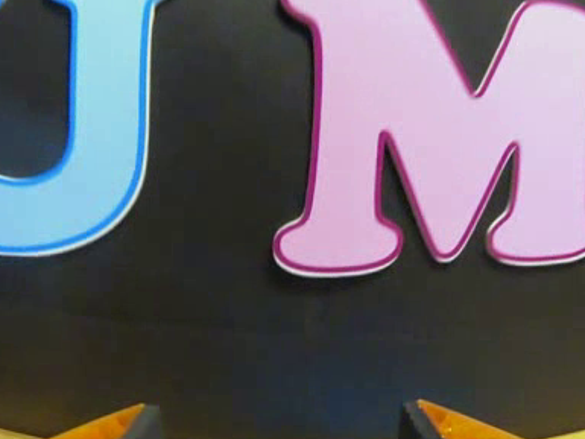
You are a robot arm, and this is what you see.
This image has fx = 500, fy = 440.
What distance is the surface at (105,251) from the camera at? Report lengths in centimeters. 41 cm
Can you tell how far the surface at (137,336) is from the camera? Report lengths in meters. 0.44 m
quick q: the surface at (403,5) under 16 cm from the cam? no
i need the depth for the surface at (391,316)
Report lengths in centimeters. 44 cm
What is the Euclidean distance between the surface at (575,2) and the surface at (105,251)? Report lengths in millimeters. 545 mm
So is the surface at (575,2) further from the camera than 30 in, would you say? no
